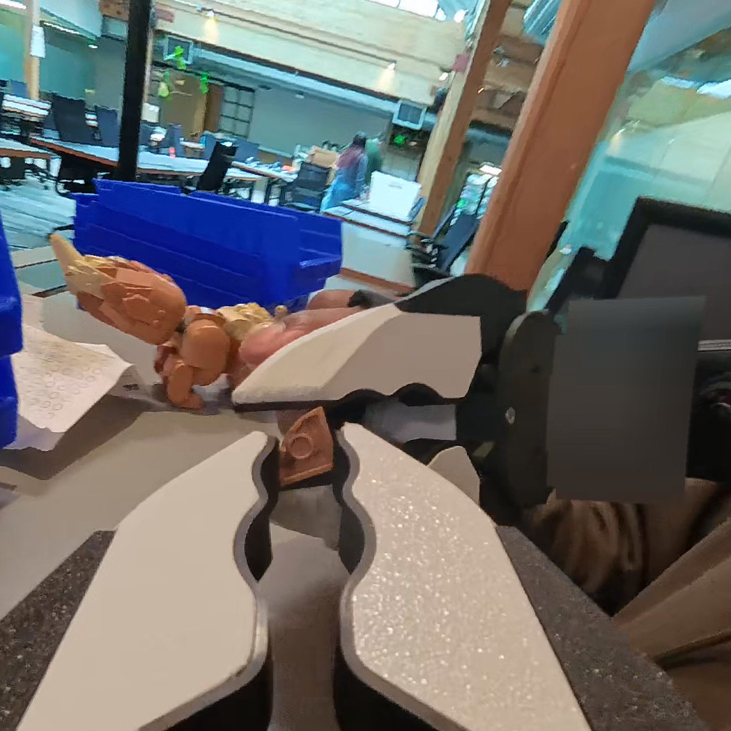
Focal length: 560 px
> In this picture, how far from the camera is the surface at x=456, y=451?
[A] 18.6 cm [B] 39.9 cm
[A]
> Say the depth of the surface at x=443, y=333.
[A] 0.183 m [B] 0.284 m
[A]
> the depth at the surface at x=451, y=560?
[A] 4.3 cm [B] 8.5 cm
[B]
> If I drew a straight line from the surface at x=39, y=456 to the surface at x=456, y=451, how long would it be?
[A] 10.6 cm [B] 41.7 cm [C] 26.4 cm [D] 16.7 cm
[C]
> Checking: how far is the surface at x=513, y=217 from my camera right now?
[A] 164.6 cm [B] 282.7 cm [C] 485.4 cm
[A]
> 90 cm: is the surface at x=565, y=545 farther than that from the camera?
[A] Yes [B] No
[B]
